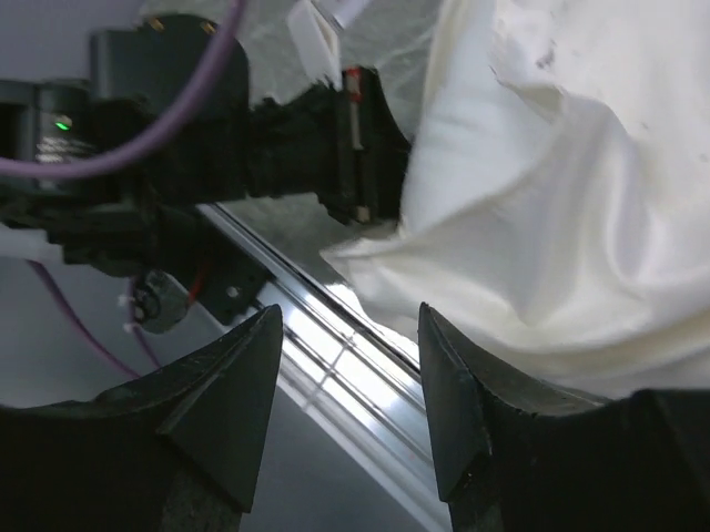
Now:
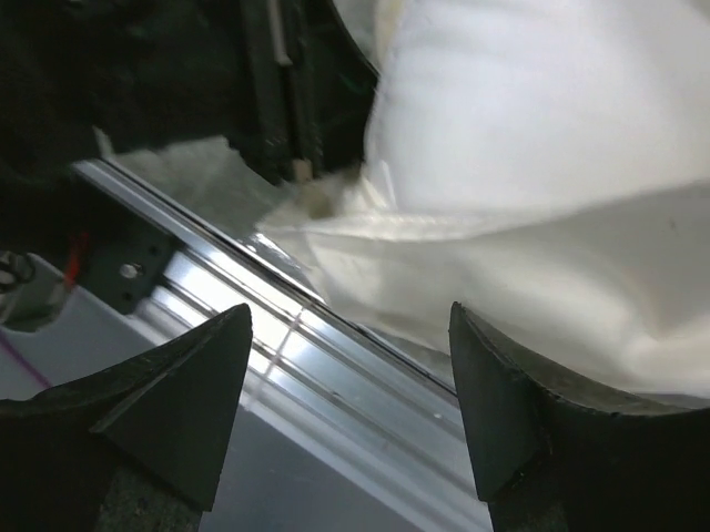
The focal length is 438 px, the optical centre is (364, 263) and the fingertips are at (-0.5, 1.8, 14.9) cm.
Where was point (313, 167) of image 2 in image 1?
[371, 213]
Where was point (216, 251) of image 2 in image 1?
[297, 284]
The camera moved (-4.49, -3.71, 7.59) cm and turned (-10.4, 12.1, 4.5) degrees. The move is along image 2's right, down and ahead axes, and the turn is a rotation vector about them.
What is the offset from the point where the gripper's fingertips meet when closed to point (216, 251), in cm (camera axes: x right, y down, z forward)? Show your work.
In image 1: (297, 284)
Lens distortion: small
Corrected for the turn = (297, 284) rotated by (10.4, -12.1, -4.5) degrees = (195, 212)
Disparity in y = 212 - 251 = -39 px
Pixels from centre = 212 - 263 = -51 px
Depth = (focal length · move down - pixels from centre · move ahead) / disparity = (438 · (-3.71) - (-51) · 7.59) / (-39) = (-1624.98 - (-387.09)) / (-39) = -1237.89 / (-39) = 31.7 cm
Right of the camera = (x - centre x) · depth / focal length = (216 - 364) · 31.7 / 438 = -10.7 cm
Down from the camera = (y - centre y) · depth / focal length = (251 - 263) · 31.7 / 438 = -0.9 cm
Offset = (right, down, depth) - fingertips = (-10.7, -0.9, 31.7) - (-0.5, 1.8, 14.9) = (-10.2, -2.7, 16.8) cm
If I closed now, would that point be between the fingertips? no
